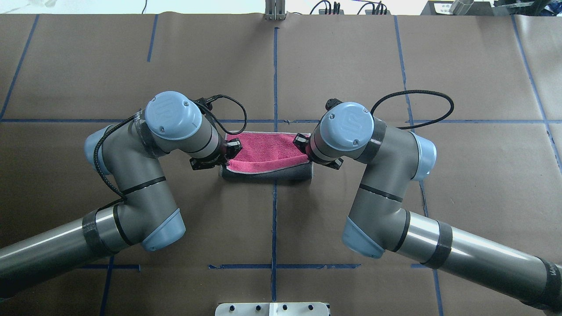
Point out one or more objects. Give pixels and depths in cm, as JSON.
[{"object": "black tray", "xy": [432, 8], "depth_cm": 110.5}, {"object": "white pedestal column", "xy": [221, 309], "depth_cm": 70.9}, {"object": "aluminium frame post", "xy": [275, 9], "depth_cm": 99.2}]
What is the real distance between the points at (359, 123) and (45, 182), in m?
0.840
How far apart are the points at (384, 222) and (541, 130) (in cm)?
73.9
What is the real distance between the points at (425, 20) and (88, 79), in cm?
110.3
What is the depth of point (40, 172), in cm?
83.0
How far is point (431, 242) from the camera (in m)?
0.482
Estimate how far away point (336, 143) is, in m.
0.487
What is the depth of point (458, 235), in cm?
48.8
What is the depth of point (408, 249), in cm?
49.3
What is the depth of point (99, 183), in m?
0.822
